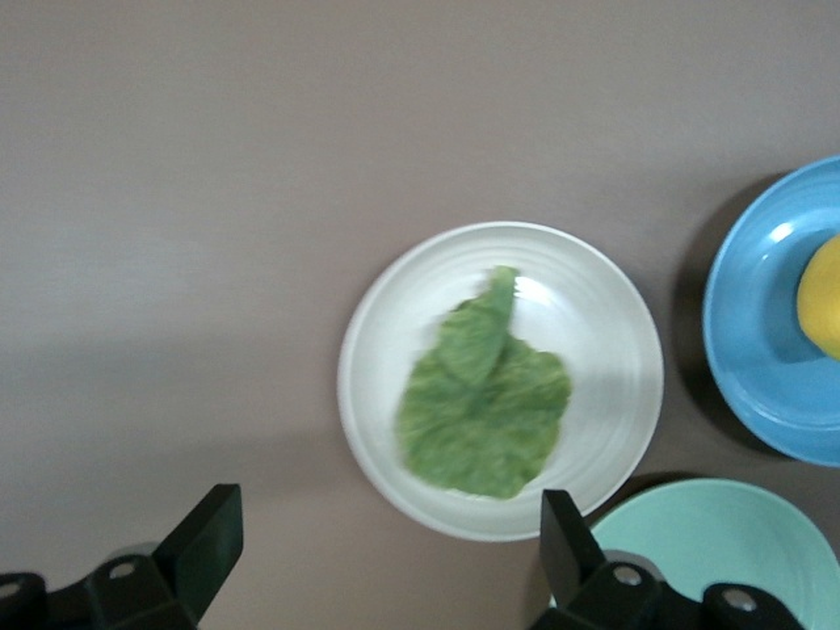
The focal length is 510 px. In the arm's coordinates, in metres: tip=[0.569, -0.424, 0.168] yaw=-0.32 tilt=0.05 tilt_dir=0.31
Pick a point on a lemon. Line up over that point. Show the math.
Lemon: pixel (818, 295)
Going straight down, the gripper lands at: (398, 404)
Gap right in the picture ~ 0.258 m
Gap up in the picture ~ 0.063 m
Picture right, in the arm's axes = (cos(yaw), sin(yaw)) = (cos(-0.32), sin(-0.32)) = (0.949, -0.315)
Picture up, in the arm's axes = (-sin(yaw), cos(yaw)) = (0.315, 0.949)
Move = gap right * picture right + gap up * picture up = 0.258 * (0.949, -0.315) + 0.063 * (0.315, 0.949) = (0.265, -0.021) m
Target = tip + move = (0.569, -0.424) + (0.265, -0.021) = (0.834, -0.445) m
Length of the move = sqrt(0.265**2 + (-0.021)**2) = 0.266 m
Lined up already (within 0.02 m)? 0.266 >= 0.02, so no
